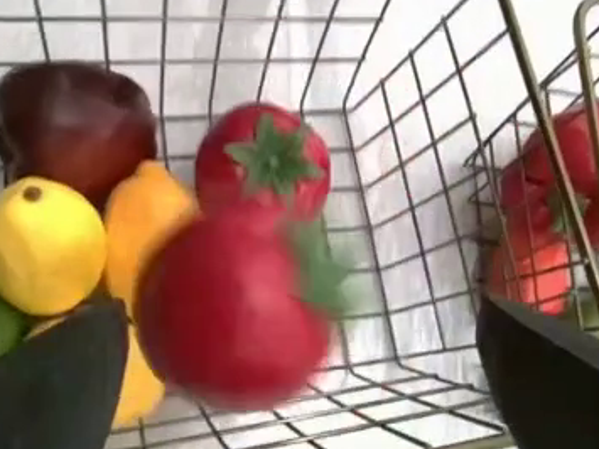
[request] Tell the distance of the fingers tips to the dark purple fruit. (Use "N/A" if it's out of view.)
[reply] 17.6 cm
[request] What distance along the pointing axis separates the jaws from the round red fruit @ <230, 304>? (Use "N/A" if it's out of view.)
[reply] 2.1 cm
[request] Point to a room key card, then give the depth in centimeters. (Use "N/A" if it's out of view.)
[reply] N/A
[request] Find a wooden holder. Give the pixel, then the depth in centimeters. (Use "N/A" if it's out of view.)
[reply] N/A
